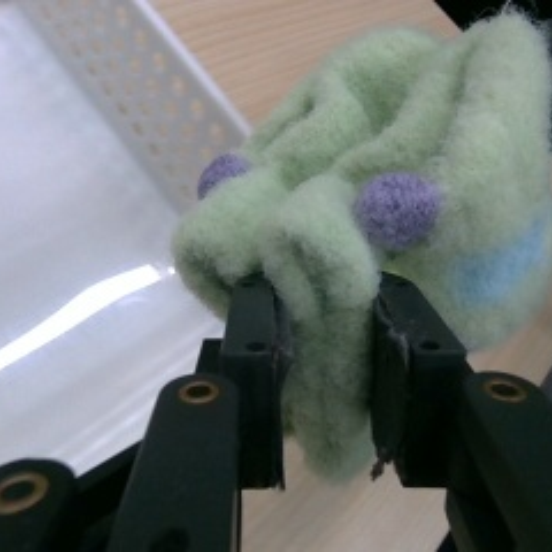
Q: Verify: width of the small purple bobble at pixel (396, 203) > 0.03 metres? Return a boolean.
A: false
